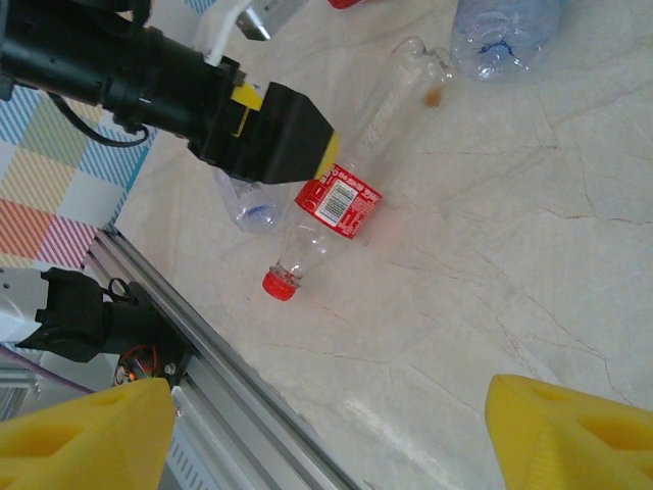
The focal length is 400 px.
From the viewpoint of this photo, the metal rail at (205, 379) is 44cm away.
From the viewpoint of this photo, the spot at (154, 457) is 8cm away.
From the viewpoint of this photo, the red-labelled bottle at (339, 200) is 32cm away.
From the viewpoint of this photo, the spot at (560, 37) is 30cm away.
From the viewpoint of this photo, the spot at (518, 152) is 29cm away.
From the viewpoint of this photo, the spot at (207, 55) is 25cm away.
